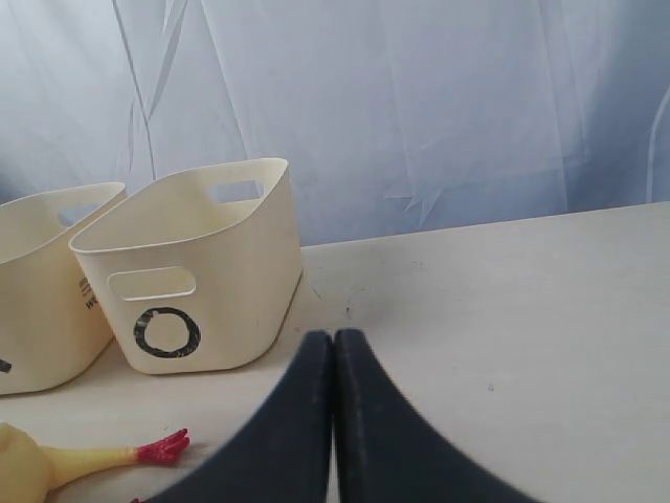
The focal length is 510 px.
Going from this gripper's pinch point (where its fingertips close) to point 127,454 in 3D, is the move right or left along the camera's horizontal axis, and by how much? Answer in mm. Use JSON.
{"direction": "left", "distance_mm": 159}

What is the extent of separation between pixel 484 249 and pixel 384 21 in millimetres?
344

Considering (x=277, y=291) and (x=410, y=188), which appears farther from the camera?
(x=410, y=188)

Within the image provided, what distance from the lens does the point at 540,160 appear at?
30.48 inches

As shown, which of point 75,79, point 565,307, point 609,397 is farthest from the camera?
point 75,79

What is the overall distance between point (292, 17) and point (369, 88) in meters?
0.147

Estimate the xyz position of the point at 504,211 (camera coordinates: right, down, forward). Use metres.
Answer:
(0.269, -0.029, 0.815)

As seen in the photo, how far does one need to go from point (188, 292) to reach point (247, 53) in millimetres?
441

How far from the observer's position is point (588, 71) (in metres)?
0.712

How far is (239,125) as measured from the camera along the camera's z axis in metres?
0.820

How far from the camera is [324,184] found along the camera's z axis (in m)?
0.842

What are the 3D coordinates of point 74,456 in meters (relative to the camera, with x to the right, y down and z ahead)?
(-0.199, 0.174, 0.401)

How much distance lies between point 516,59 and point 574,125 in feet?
0.423

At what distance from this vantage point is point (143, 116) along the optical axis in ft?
2.748

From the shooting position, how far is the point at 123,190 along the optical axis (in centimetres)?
64.0

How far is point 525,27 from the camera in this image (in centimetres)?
69.9

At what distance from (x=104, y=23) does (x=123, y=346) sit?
1.719ft

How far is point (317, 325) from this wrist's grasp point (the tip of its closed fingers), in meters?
0.432

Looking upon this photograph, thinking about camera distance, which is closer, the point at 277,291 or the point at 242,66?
the point at 277,291

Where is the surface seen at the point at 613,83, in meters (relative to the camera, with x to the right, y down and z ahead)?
(0.385, -0.201, 0.714)

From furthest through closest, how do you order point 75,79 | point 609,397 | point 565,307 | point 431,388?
1. point 75,79
2. point 565,307
3. point 431,388
4. point 609,397

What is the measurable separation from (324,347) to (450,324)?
1.388ft

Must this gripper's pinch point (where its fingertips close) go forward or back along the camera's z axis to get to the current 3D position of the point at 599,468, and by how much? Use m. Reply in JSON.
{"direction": "forward", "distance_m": 0.215}

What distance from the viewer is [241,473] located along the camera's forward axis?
65 millimetres

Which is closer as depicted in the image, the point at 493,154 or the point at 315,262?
the point at 315,262

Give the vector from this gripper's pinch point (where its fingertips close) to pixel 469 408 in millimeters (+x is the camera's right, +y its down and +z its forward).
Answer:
(106, 106, 282)

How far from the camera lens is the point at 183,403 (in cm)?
46.8
